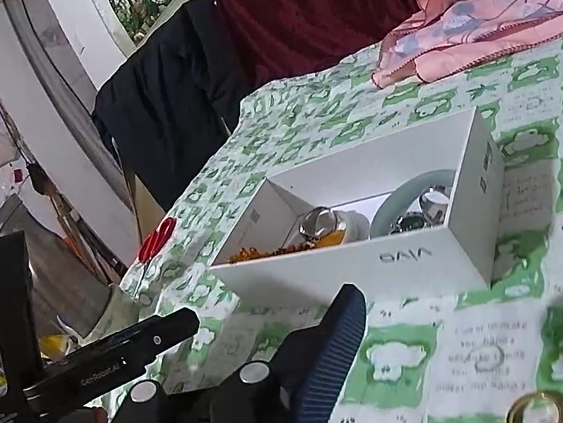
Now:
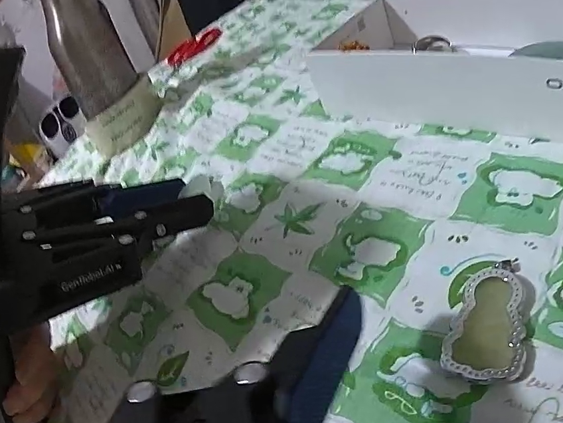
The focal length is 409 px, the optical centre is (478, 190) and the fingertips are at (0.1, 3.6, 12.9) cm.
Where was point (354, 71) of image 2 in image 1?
[248, 277]
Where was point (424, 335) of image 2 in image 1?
out of view
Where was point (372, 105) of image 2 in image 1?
[279, 296]
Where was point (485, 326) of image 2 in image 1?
out of view
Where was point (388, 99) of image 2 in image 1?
[287, 291]
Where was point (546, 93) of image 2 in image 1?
[386, 266]
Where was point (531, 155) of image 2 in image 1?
[400, 322]
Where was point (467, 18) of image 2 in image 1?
[342, 176]
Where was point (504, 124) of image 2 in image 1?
[377, 292]
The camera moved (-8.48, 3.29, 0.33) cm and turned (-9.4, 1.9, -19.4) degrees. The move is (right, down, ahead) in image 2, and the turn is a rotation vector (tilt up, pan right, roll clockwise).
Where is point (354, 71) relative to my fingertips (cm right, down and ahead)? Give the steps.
Same point in image 1: (248, 277)
Lens distortion: too large to triangulate
Depth: about 21.4 cm
Right of the camera: about -6.9 cm
Down from the camera: about -6.6 cm
Offset = (right, down, depth) - fingertips = (-6.9, -6.6, 21.4) - (0.1, 3.6, 12.9) = (-7.0, -10.2, 8.5) cm
Between the fingers? no
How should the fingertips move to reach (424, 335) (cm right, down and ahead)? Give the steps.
Same point in image 1: out of view, so can't triangulate
Depth: about 13.8 cm
Right of the camera: about -1.9 cm
Down from the camera: about 5.2 cm
Offset = (right, down, depth) - fingertips = (-1.9, 5.2, 13.8) - (0.1, 3.6, 12.9) = (-2.0, 1.6, 0.9) cm
Between the fingers? maybe
